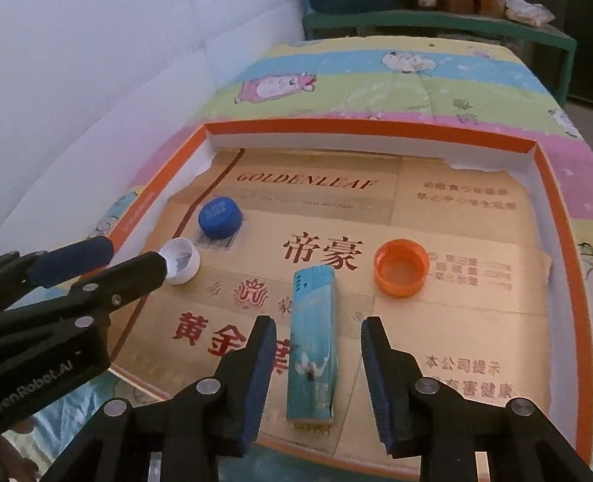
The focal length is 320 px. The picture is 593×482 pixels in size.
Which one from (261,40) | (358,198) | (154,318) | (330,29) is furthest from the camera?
(330,29)

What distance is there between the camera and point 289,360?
0.147 metres

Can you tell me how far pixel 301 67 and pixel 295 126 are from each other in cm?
25.8

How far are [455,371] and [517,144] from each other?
0.176 metres

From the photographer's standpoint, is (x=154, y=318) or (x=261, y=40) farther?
(x=261, y=40)

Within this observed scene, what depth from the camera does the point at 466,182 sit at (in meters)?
0.209

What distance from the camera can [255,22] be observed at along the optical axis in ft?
1.754

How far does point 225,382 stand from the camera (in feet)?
0.264

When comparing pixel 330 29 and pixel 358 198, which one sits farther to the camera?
pixel 330 29

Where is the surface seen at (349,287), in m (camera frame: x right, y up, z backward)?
(0.029, -0.026, -0.173)

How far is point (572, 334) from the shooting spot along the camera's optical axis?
109 millimetres

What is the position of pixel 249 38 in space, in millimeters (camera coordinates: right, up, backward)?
(-98, 393, -529)

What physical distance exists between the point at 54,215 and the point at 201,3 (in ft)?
1.238

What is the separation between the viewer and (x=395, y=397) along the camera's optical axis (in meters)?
0.073

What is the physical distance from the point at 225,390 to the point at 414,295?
119 mm

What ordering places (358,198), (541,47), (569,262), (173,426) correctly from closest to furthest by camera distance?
1. (173,426)
2. (569,262)
3. (358,198)
4. (541,47)

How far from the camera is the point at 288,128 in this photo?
10.38 inches

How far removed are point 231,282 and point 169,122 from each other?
290 mm

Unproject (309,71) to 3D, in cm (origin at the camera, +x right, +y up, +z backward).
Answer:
(1.6, 25.3, -43.0)

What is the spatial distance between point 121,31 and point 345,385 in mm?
405

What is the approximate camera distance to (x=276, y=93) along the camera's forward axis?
1.280 ft

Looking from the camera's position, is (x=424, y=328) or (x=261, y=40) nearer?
(x=424, y=328)

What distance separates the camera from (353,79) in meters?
0.377
